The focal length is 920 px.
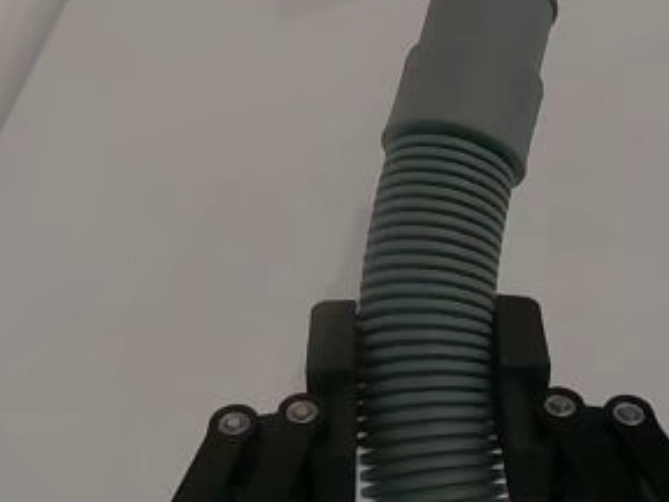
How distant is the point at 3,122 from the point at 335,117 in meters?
0.145

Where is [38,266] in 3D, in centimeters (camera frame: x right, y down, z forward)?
(-10.5, 0.5, 33.3)

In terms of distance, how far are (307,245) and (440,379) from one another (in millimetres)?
157

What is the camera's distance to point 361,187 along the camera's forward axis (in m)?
0.312

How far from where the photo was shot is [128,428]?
11.50 inches

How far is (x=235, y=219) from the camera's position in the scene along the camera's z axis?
0.319 metres

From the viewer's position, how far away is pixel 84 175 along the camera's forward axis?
0.347 metres

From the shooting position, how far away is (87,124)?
360 mm

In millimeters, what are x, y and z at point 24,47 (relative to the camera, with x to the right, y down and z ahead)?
(-134, -88, 404)

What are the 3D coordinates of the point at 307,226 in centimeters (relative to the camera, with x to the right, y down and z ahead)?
(-0.9, -0.8, 31.0)

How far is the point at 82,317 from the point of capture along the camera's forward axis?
12.48 inches

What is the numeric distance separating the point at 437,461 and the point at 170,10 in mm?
278

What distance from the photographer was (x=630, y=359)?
0.260 metres

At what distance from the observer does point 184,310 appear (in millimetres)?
307

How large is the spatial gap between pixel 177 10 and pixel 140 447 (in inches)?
7.23

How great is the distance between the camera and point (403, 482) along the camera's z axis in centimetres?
15.1
